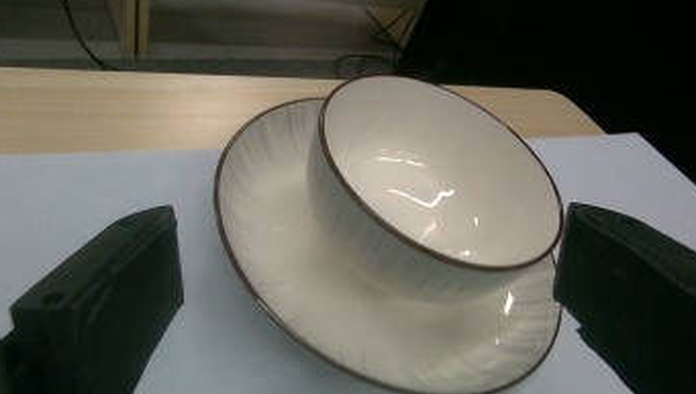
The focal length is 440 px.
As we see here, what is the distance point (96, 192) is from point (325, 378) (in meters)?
0.136

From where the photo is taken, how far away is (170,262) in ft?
0.278

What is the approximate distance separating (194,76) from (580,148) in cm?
34.7

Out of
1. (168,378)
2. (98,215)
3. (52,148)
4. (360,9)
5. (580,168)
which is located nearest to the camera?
(168,378)

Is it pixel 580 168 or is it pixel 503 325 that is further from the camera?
pixel 580 168

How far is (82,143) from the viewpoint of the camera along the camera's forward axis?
24.8cm

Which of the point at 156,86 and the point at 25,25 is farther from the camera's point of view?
the point at 25,25

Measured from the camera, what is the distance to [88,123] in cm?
26.0

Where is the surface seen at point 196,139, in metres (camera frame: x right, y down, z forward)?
(-0.099, -0.037, 0.283)

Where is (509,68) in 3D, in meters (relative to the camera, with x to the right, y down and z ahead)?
(0.486, -0.389, 1.362)

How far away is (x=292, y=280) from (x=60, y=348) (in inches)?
5.98

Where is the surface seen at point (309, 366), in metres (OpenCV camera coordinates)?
(-0.017, 0.072, 0.186)

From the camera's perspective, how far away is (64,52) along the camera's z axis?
124.1 cm

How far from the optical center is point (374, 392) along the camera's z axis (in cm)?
18.8

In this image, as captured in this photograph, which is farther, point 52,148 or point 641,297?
point 52,148

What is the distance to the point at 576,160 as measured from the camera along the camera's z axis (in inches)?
15.74

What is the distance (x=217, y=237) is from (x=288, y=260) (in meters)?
0.036

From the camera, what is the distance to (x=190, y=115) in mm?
297

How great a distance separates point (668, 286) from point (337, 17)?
6.935 feet

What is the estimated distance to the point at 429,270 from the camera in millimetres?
159

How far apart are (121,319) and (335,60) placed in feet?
6.196

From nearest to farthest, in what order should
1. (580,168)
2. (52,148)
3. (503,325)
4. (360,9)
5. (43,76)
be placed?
1. (503,325)
2. (52,148)
3. (43,76)
4. (580,168)
5. (360,9)

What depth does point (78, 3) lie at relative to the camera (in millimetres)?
1413
